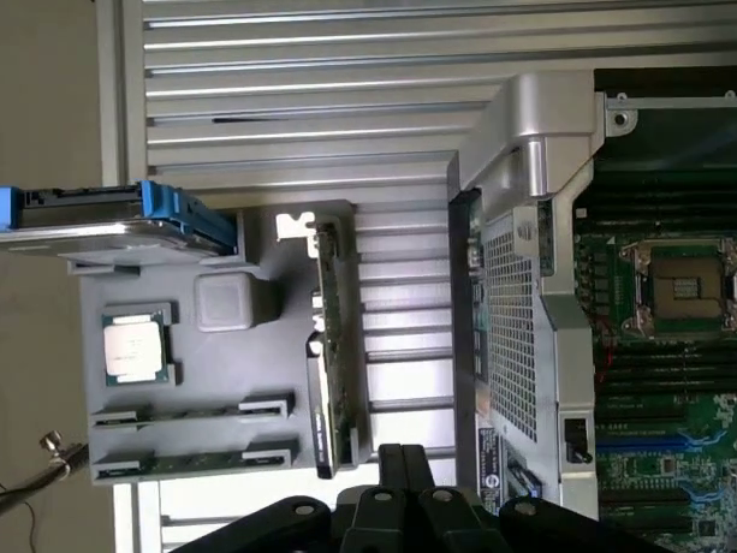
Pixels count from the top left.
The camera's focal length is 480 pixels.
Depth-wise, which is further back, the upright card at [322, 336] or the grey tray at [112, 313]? grey tray
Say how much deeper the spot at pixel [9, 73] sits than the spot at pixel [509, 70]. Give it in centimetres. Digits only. 86.4
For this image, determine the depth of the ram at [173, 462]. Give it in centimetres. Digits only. 35.4
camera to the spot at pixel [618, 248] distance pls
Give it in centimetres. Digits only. 36.6
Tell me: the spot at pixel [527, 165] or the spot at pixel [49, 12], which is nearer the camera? spot at pixel [527, 165]
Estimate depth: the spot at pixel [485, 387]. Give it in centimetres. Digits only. 33.2
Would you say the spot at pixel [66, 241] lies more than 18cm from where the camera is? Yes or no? yes
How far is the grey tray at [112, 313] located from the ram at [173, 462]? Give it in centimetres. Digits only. 12.3
